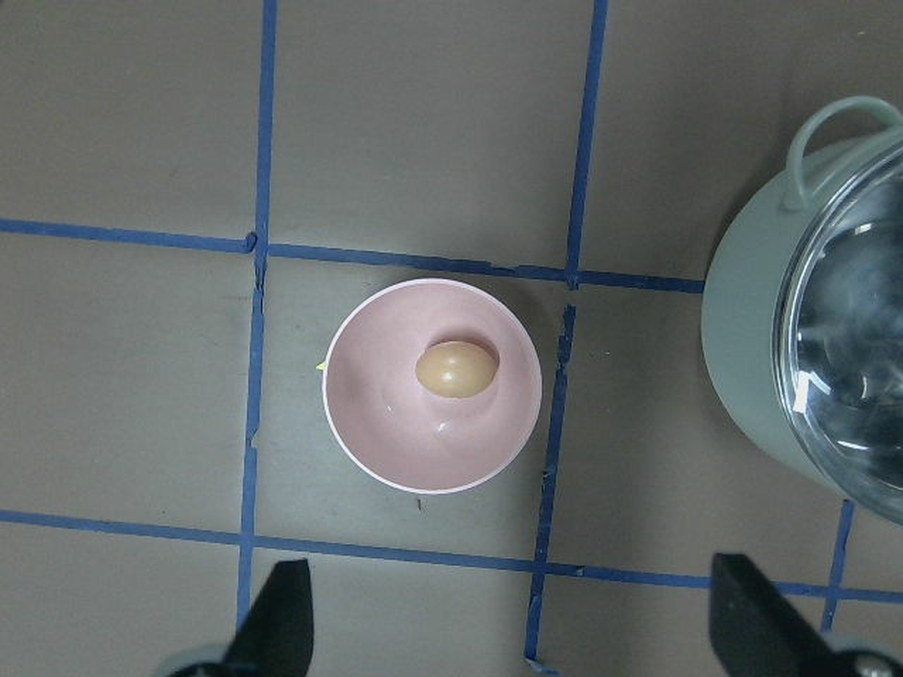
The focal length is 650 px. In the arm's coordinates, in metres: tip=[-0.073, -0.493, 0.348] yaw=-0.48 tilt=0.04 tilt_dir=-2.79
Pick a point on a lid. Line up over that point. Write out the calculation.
Lid: at (838, 337)
Going straight down, the gripper lands at: (483, 362)
Error right in the image ≈ 0.250 m
Error up in the image ≈ 0.018 m
Image right, in the arm's axes = (cos(yaw), sin(yaw)) = (cos(-0.48), sin(-0.48)) = (0.887, -0.462)
Image up, in the arm's axes = (-sin(yaw), cos(yaw)) = (0.462, 0.887)
Move = error right * image right + error up * image up = 0.250 * (0.887, -0.462) + 0.018 * (0.462, 0.887) = (0.230, -0.100) m
Goal = tip + move = (-0.073, -0.493) + (0.230, -0.100) = (0.157, -0.593) m
Length of the move = sqrt(0.230^2 + (-0.100)^2) = 0.251 m
Lined up before moving (within 0.02 m)? 0.251 >= 0.02, so no
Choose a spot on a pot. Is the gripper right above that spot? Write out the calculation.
Pot: at (804, 282)
Going straight down, the gripper lands at: (483, 362)
Error right in the image ≈ 0.180 m
Error up in the image ≈ 0.061 m
Image right, in the arm's axes = (cos(yaw), sin(yaw)) = (cos(-0.48), sin(-0.48)) = (0.887, -0.462)
Image up, in the arm's axes = (-sin(yaw), cos(yaw)) = (0.462, 0.887)
Move = error right * image right + error up * image up = 0.180 * (0.887, -0.462) + 0.061 * (0.462, 0.887) = (0.188, -0.029) m
Goal = tip + move = (-0.073, -0.493) + (0.188, -0.029) = (0.115, -0.522) m
Length of the move = sqrt(0.188^2 + (-0.029)^2) = 0.190 m
Lined up (within 0.02 m)? 0.190 >= 0.02, so no
